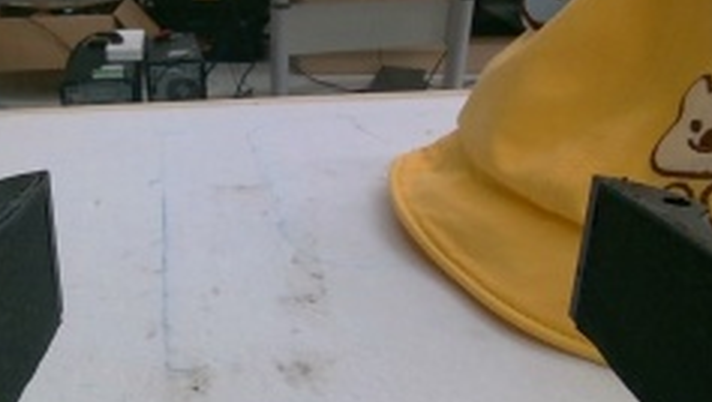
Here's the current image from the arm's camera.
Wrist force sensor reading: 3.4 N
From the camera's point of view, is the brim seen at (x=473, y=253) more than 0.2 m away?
Yes
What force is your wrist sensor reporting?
My wrist force sensor is reporting 3.4 N.
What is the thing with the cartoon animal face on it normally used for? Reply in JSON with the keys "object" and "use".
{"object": "hat", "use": "worn on the head for shade or decoration"}
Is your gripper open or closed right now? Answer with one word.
Open
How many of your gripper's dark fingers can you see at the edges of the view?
Two fingers
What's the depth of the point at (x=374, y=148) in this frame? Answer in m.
About 0.39 m
